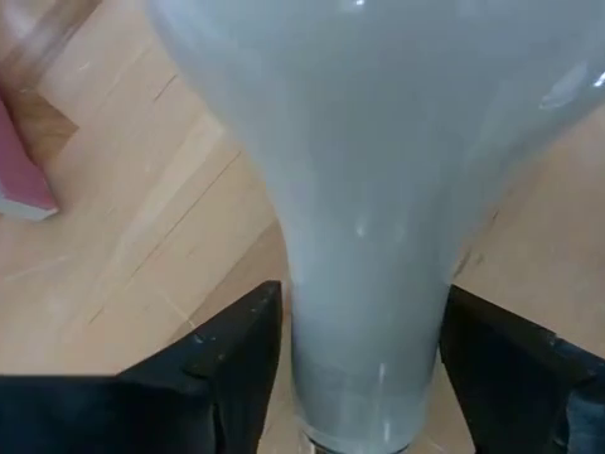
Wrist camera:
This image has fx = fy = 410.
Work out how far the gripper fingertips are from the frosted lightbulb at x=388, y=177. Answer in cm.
The straight-line distance between the gripper tips and the frosted lightbulb at x=388, y=177 is 4.0 cm.
